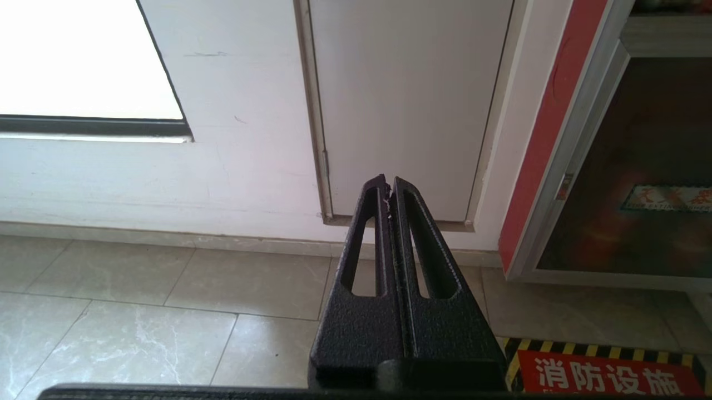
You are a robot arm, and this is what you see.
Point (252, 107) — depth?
1.096 metres.
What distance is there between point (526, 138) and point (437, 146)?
0.256 metres.
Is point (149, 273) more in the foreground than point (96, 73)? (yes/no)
No.
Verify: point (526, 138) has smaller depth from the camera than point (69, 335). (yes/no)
Yes.
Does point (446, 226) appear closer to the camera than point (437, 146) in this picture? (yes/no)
No.
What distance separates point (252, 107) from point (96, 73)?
0.547 metres.
